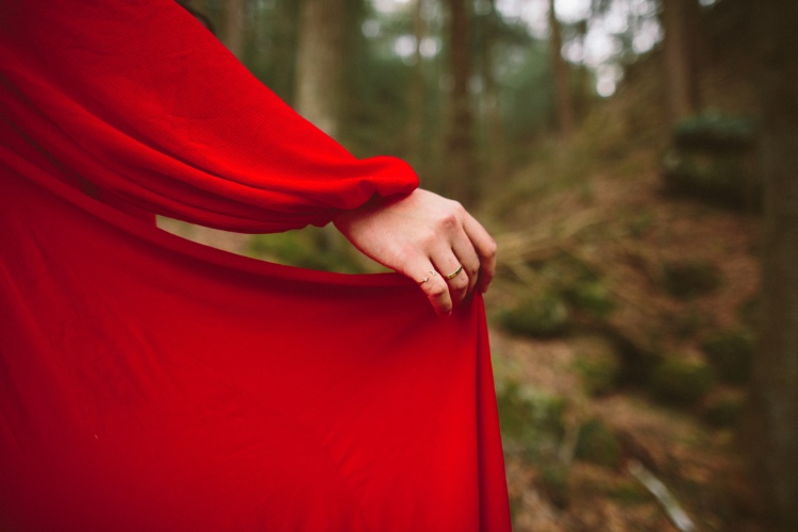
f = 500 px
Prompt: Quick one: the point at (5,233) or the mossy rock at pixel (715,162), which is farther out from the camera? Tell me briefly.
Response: Farther: the mossy rock at pixel (715,162)

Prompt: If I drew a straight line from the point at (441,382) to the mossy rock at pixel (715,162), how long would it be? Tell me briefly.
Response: It comes to 3577 millimeters.

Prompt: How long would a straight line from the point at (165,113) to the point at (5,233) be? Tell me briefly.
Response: ~332 millimeters

